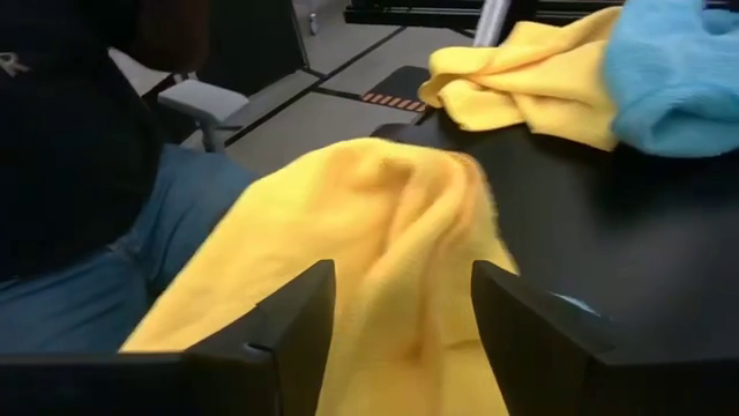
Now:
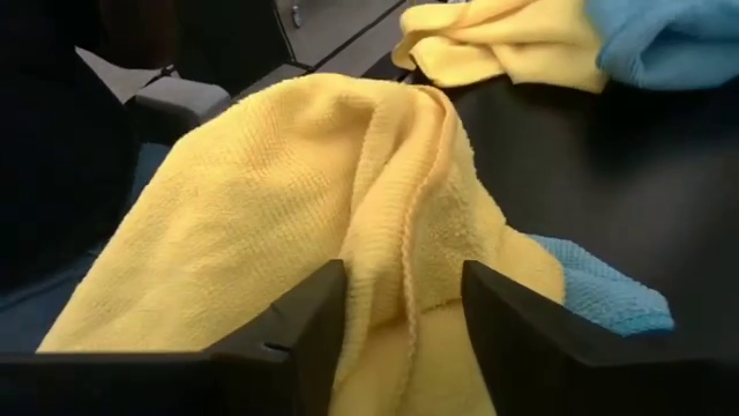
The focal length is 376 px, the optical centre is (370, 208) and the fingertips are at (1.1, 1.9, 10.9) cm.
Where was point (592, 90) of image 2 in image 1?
[604, 148]
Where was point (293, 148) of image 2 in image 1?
[342, 198]
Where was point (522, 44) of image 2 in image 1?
[542, 97]
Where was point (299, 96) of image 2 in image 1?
[350, 156]
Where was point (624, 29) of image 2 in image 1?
[638, 103]
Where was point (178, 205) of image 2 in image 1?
[246, 239]
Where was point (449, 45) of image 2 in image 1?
[474, 90]
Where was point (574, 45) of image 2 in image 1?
[590, 106]
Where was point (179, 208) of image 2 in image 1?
[247, 242]
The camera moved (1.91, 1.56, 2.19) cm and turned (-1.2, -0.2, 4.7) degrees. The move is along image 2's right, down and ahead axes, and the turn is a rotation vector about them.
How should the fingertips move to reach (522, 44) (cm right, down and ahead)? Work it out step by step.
Match in image 1: (542, 97)
Lens distortion: small
Corrected for the turn = (542, 97) rotated by (1.2, 0.2, -4.7) degrees = (535, 74)
Parallax in y = 74 − 44 = 30 px
Pixels from centre = 74 − 208 = -134 px
Depth = (focal length × move down − pixels from centre × move ahead) / parallax = (376 × 1.56 − (-134) × 2.19) / 30 = (586.56 − (-293.46)) / 30 = 880.02 / 30 = 29.3 cm
Right of the camera ≈ 12.0 cm
Down from the camera ≈ -12.9 cm
From the fingertips = (right, down, depth) − fingertips = (12.0, -12.9, 29.3) − (1.1, 1.9, 10.9) = (10.9, -14.8, 18.4) cm
Would closing now pinch that exact spot? no
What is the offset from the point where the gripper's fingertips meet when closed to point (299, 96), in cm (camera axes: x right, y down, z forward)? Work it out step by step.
Match in image 1: (350, 156)
Lens distortion: small
Corrected for the turn = (350, 156) rotated by (1.2, 0.2, -4.7) degrees = (347, 150)
Parallax in y = 150 − 96 = 54 px
Pixels from centre = 150 − 208 = -58 px
Depth = (focal length × move down − pixels from centre × move ahead) / parallax = (376 × 1.56 − (-58) × 2.19) / 54 = (586.56 − (-127.02)) / 54 = 713.58 / 54 = 13.2 cm
Right of the camera = (x − centre x) × depth / focal length = (299 − 370) × 13.2 / 376 = -2.5 cm
Down from the camera = (y − centre y) × depth / focal length = (96 − 208) × 13.2 / 376 = -3.9 cm
From the fingertips = (right, down, depth) − fingertips = (-2.5, -3.9, 13.2) − (1.1, 1.9, 10.9) = (-3.6, -5.8, 2.3) cm
Would closing now pinch that exact spot? no
